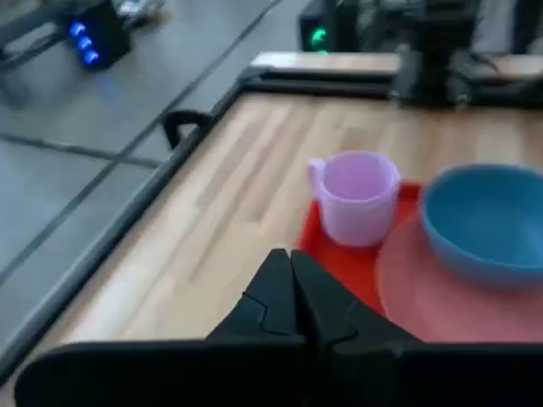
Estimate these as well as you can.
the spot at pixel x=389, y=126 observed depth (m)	0.7
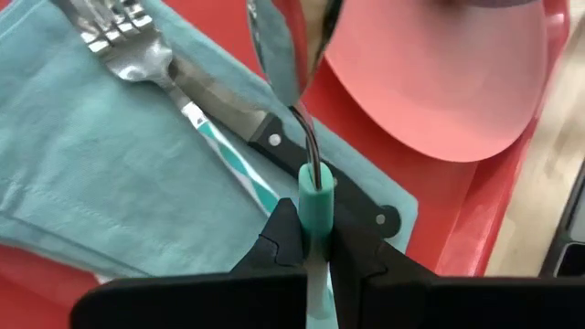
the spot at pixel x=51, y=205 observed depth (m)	0.1
